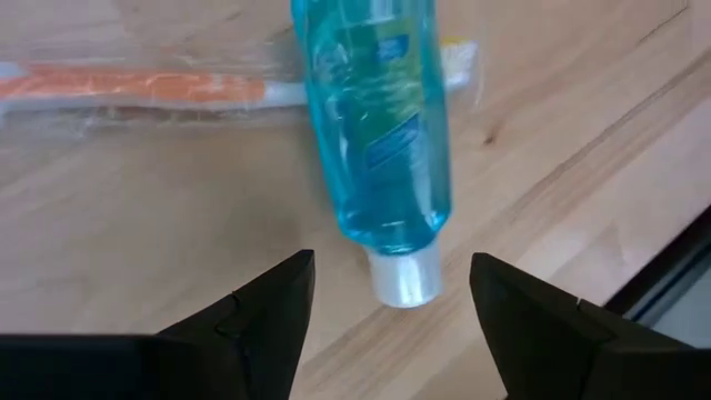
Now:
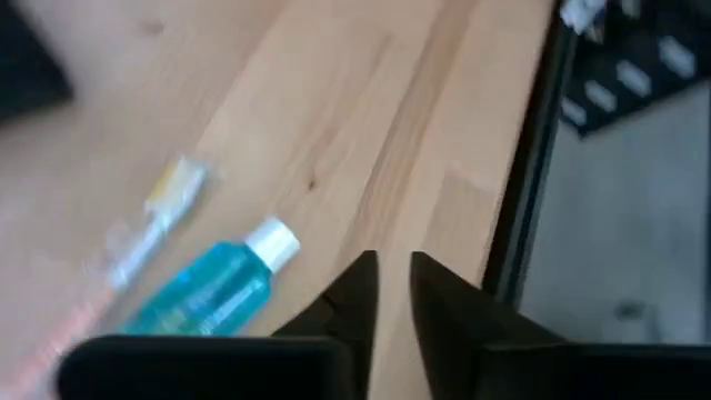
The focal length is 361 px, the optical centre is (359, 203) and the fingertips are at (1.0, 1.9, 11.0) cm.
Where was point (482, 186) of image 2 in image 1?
[626, 261]
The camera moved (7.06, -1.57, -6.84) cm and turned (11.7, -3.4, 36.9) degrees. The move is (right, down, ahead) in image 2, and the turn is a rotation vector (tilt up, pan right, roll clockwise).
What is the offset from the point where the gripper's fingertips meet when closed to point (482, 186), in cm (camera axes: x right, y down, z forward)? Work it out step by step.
Match in image 1: (626, 261)
Lens distortion: small
Without the rotation = (626, 261) rotated by (-11.7, 3.4, -36.9) degrees = (664, 146)
Disparity in x = 664 − 482 = 182 px
Pixels from centre = 664 − 359 = 305 px
Depth = (focal length × move right − pixels from centre × move ahead) ÷ disparity = (361 × 7.06 − 305 × (-6.84)) ÷ 182 = (2548.66 − (-2086.2)) ÷ 182 = 4634.86 ÷ 182 = 25.5 cm
Right of the camera = (x − centre x) × depth ÷ focal length = (482 − 359) × 25.5 ÷ 361 = 8.7 cm
Down from the camera = (y − centre y) × depth ÷ focal length = (186 − 203) × 25.5 ÷ 361 = -1.2 cm
From the fingertips = (right, down, depth) − fingertips = (8.7, -1.2, 25.5) − (1.0, 1.9, 11.0) = (7.7, -3.1, 14.5) cm
Is that point where the fingertips would close? no
